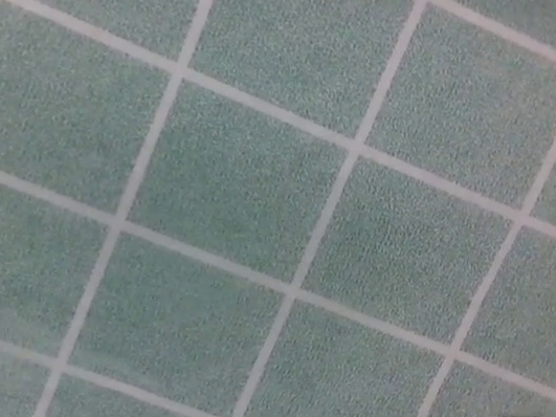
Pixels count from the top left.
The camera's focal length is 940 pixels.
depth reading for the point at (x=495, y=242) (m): 0.26
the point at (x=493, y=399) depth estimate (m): 0.27
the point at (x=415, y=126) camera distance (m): 0.25
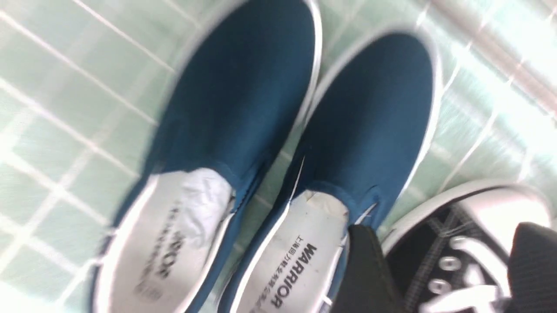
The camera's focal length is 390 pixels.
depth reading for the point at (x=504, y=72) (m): 0.34
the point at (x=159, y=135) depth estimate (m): 0.26
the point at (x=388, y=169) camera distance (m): 0.27
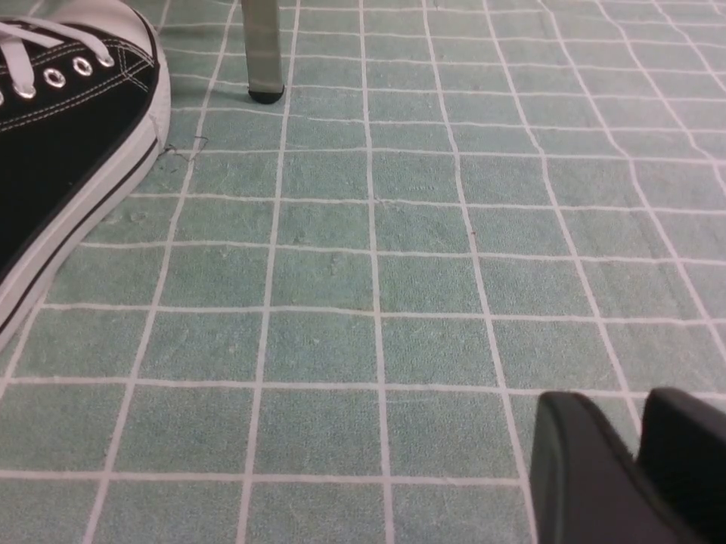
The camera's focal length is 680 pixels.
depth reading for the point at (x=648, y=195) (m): 0.39
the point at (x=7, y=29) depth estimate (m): 0.33
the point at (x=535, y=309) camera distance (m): 0.32
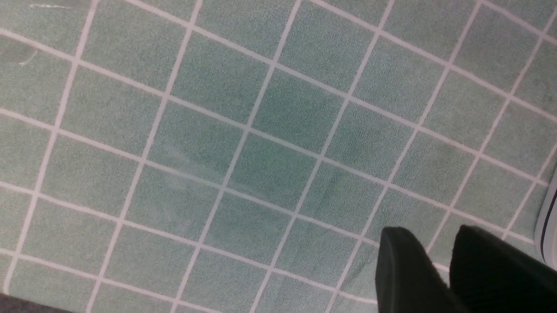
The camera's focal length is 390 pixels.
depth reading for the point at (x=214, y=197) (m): 0.25
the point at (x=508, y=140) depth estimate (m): 0.26
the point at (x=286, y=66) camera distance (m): 0.23
